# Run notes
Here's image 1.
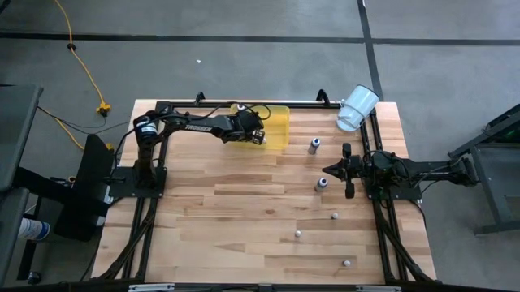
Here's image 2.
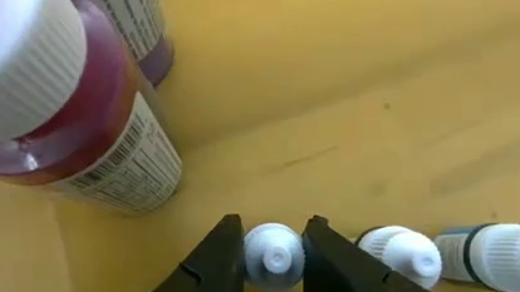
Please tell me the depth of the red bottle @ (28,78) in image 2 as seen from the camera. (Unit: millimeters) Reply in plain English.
Around 57mm.

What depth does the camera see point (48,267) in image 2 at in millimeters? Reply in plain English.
That's 129mm.

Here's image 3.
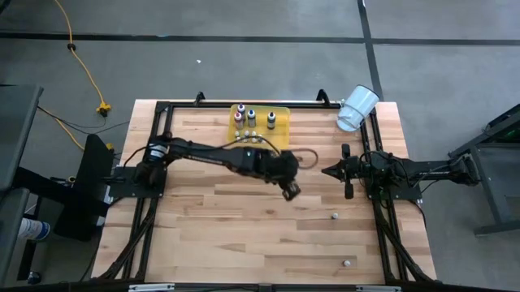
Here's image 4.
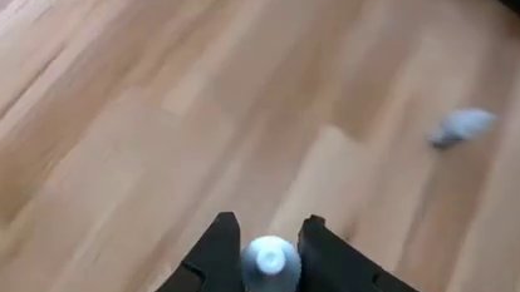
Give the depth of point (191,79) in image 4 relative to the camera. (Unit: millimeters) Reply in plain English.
About 284mm from the camera.

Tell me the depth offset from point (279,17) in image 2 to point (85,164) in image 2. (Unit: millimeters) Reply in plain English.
Looks like -79mm.

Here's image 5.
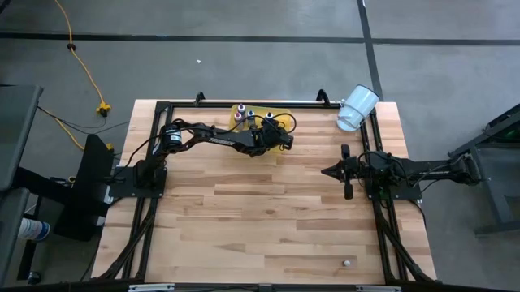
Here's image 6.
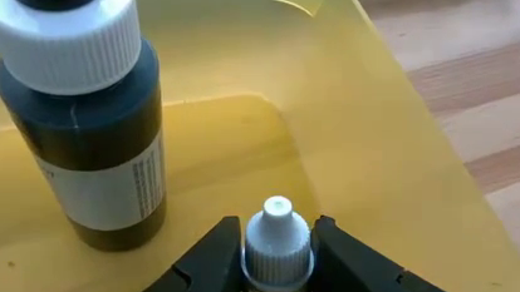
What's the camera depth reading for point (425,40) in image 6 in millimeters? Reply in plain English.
Maybe 244mm.

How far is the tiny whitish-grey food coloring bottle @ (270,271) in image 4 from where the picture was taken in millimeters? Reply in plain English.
I'd say 85mm.

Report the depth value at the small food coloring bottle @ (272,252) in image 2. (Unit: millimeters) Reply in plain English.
It's 90mm away.

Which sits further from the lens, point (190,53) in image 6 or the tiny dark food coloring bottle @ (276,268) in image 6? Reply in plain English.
Point (190,53) in image 6, by depth.

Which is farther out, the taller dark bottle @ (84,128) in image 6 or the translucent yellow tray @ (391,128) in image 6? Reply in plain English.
Looks like the translucent yellow tray.

